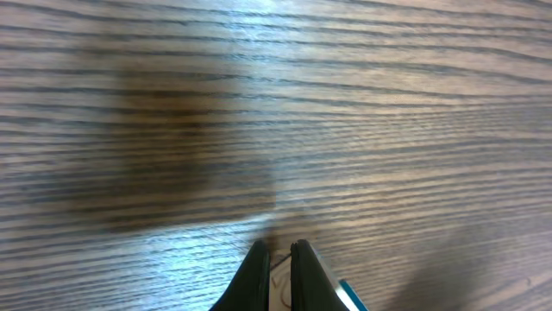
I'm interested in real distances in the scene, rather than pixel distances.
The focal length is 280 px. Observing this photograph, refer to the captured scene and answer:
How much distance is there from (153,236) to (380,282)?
10.9 cm

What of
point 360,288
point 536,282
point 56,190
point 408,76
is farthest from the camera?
point 536,282

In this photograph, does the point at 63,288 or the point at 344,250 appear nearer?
the point at 63,288

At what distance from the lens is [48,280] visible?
3.77 inches

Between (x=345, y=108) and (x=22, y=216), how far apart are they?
116 mm

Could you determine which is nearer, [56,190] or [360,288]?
[56,190]

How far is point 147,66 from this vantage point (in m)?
0.087

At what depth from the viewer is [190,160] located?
98 mm

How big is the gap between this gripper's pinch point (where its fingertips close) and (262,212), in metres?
0.020

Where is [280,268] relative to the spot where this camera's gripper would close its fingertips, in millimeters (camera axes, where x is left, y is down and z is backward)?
(-3, 14, -23)

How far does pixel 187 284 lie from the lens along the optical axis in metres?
0.110

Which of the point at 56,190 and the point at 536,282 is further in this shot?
the point at 536,282

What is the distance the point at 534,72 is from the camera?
0.131 meters

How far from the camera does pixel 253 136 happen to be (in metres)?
0.102

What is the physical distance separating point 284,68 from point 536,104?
5.18 inches

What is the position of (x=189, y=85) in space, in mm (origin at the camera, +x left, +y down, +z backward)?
(29, -23, -92)

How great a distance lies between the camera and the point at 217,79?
94mm

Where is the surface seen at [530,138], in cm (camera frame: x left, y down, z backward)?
(-13.1, -0.9, -14.3)

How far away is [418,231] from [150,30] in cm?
14.2

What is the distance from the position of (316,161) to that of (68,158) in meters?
0.085

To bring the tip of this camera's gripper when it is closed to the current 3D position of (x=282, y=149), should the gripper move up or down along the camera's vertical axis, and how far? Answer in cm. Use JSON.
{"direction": "up", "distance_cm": 3.6}

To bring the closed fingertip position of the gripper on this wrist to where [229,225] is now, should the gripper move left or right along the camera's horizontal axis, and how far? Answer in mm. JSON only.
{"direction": "left", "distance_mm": 17}

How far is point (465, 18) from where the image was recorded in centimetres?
11.4

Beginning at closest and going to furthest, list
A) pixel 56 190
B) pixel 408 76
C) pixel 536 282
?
pixel 56 190
pixel 408 76
pixel 536 282

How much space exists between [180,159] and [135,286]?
0.052m

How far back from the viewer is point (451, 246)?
147mm

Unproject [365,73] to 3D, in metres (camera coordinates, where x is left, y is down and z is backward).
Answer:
(-0.034, -0.032, -0.108)
